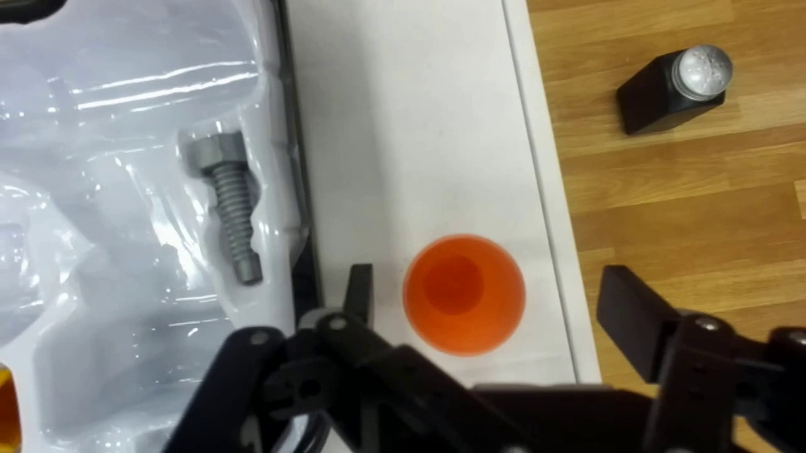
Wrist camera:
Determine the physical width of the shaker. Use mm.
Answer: roughly 43 mm
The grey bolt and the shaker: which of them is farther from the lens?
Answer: the shaker
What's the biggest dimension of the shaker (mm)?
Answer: roughly 69 mm
